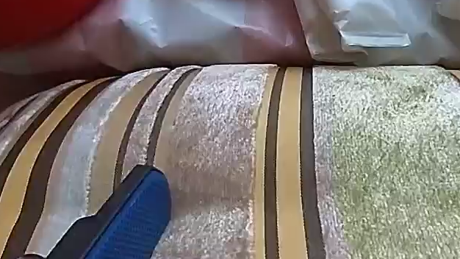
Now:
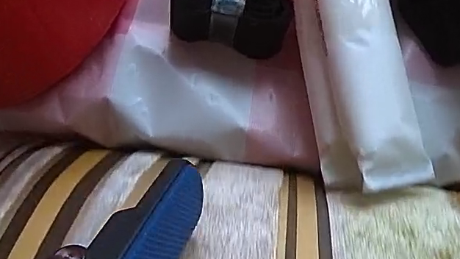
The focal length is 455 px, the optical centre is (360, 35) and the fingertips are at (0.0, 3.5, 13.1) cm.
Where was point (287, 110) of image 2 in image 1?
[277, 12]
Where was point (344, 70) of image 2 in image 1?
out of view
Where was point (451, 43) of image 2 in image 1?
out of view
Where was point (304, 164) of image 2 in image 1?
[294, 52]
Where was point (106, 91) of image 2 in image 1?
[121, 15]
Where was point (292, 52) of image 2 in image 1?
out of view
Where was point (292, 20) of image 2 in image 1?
out of view
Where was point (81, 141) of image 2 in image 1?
[90, 73]
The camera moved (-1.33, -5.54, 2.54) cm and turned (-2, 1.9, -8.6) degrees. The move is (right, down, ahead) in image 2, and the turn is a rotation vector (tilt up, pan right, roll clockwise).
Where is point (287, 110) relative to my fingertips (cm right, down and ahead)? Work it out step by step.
Same point in image 1: (277, 12)
Lens distortion: small
With the camera's turn undone = (277, 12) rotated by (2, -1.9, 8.6) degrees = (267, -18)
Parallax in y = -18 − 110 = -128 px
Pixels from centre = -18 − 35 = -53 px
Depth = (focal length × move down − pixels from centre × move ahead) ÷ parallax = (455 × (-5.54) − (-53) × 2.54) ÷ (-128) = (-2520.7 − (-134.62)) ÷ (-128) = -2386.08 ÷ (-128) = 18.6 cm
Right of the camera = (x − centre x) × depth ÷ focal length = (287 − 360) × 18.6 ÷ 455 = -3.0 cm
Down from the camera = (y − centre y) × depth ÷ focal length = (110 − 35) × 18.6 ÷ 455 = 3.1 cm
Offset = (right, down, depth) − fingertips = (-3.0, 3.1, 18.6) − (0.0, 3.5, 13.1) = (-3.0, -0.4, 5.5) cm
Is that point where the fingertips would close? no
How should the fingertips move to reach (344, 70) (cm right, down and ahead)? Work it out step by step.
Same point in image 1: out of view, so can't triangulate
Estimated depth ≈ 16.1 cm
Right of the camera = (x − centre x) × depth ÷ focal length = (344 − 360) × 16.1 ÷ 455 = -0.6 cm
Down from the camera = (y − centre y) × depth ÷ focal length = (70 − 35) × 16.1 ÷ 455 = 1.2 cm
Offset = (right, down, depth) − fingertips = (-0.6, 1.2, 16.1) − (0.0, 3.5, 13.1) = (-0.6, -2.3, 3.0) cm
Is that point where the fingertips would close? no
